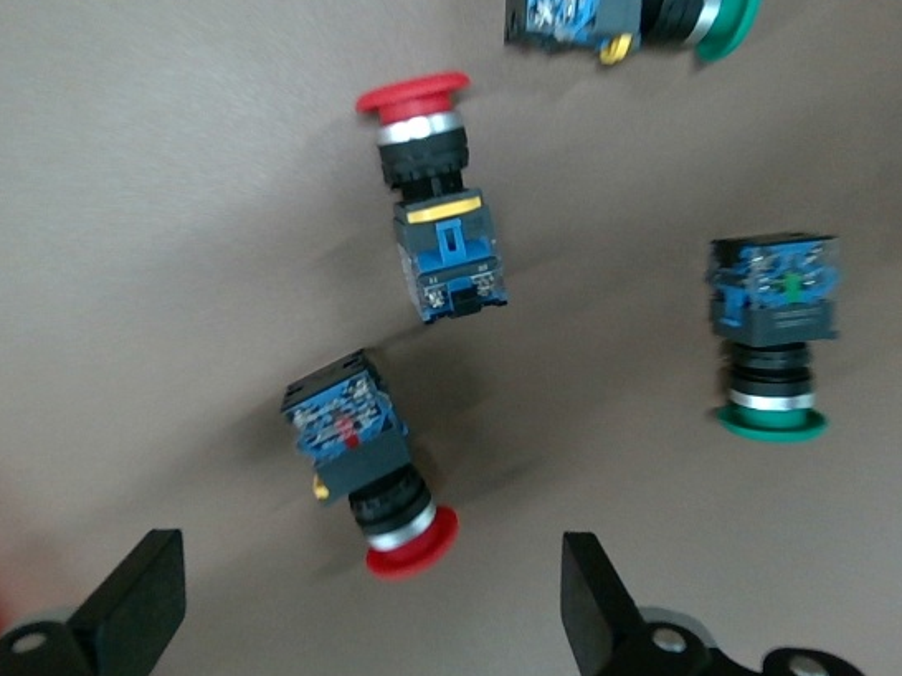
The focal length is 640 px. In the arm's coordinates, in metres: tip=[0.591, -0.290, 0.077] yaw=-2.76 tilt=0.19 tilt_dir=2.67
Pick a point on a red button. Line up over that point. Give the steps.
Red button: at (379, 470)
Spot straight below the gripper: (363, 444)
Error right in the image: about 0.006 m
Error up in the image: about -0.010 m
Image right, in the arm's axes = (cos(yaw), sin(yaw)) = (cos(-2.76), sin(-2.76)) = (-0.928, -0.372)
Image up, in the arm's axes = (-sin(yaw), cos(yaw)) = (0.372, -0.928)
Move = error right * image right + error up * image up = 0.006 * (-0.928, -0.372) + (-0.010) * (0.372, -0.928) = (-0.009, 0.007) m
Goal = tip + move = (0.591, -0.290) + (-0.009, 0.007) = (0.582, -0.283) m
Distance to move = sqrt((-0.009)^2 + 0.007^2) = 0.011 m
Lined up already (within 0.02 m)? 0.011 < 0.02, so yes
